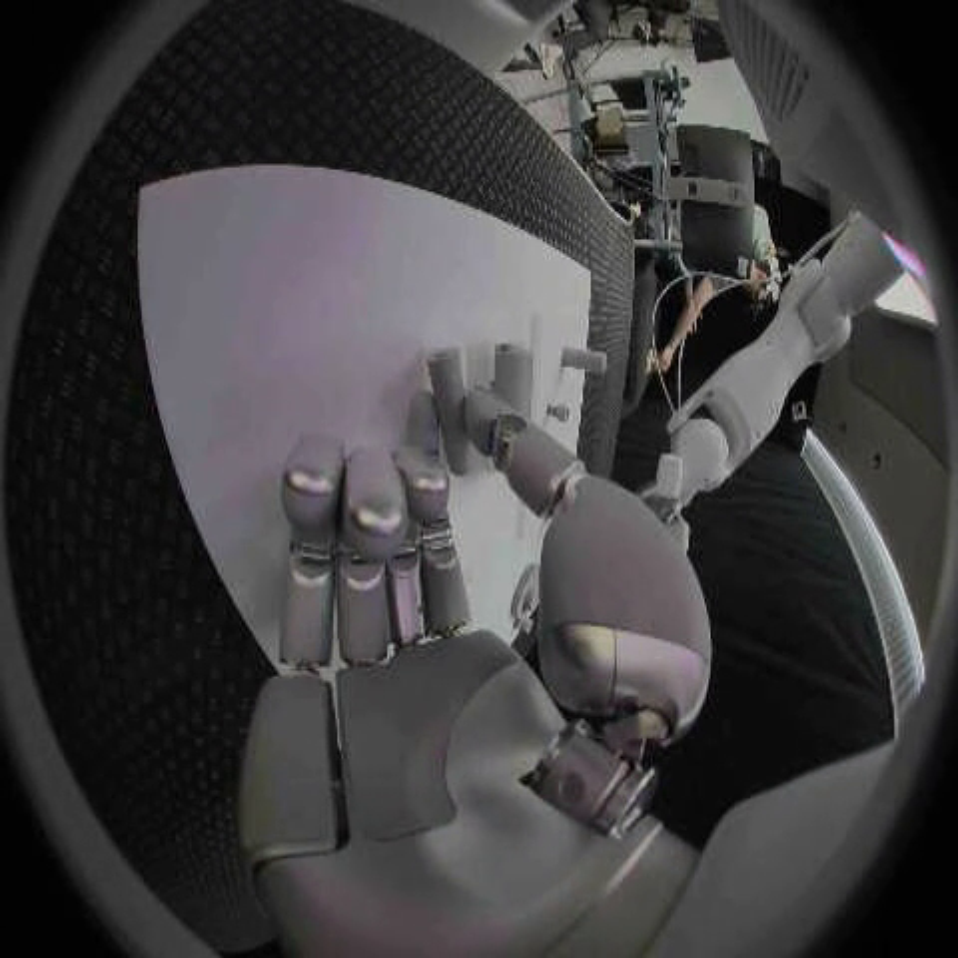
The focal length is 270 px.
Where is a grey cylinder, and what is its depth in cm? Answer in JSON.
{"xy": [513, 364], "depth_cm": 14.6}
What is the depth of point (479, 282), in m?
0.151
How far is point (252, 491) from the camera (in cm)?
8.2
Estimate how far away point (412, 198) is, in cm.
10.3
